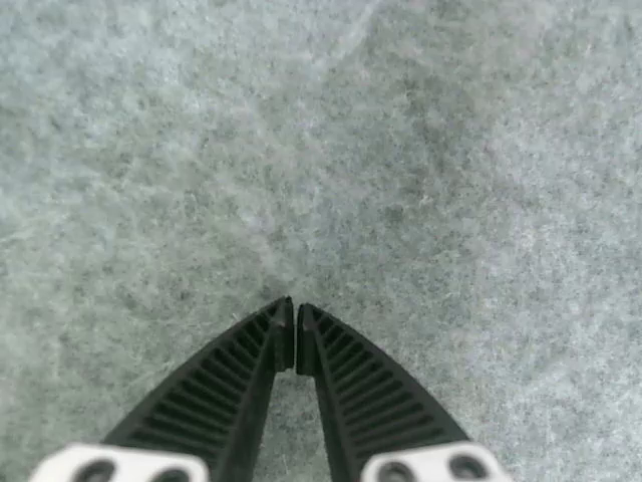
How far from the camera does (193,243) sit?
0.125 m

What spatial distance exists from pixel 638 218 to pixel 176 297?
0.157 metres

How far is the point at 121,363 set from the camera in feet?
0.395

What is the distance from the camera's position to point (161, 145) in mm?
124

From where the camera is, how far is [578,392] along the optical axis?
0.152m

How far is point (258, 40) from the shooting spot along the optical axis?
0.429 ft

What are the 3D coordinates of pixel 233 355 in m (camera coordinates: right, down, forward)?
(-0.019, 0.028, 0.105)

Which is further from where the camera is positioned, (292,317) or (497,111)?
(497,111)

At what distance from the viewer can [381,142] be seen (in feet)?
0.454

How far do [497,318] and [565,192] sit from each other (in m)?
0.049

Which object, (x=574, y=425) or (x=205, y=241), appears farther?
(x=574, y=425)

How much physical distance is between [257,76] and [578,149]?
0.360 ft

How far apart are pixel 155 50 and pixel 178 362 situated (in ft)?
0.278

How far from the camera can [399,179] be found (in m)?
0.140

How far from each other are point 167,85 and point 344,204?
5.9 centimetres

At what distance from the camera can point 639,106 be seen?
16.1 cm

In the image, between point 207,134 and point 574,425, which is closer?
point 207,134

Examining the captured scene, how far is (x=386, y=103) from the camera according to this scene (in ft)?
0.455

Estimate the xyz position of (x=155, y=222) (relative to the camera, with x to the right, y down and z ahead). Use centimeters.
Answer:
(-4.3, -0.3, 12.3)

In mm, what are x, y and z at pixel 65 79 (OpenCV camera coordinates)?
(-65, -40, 119)

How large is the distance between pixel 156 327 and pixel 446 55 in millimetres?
119
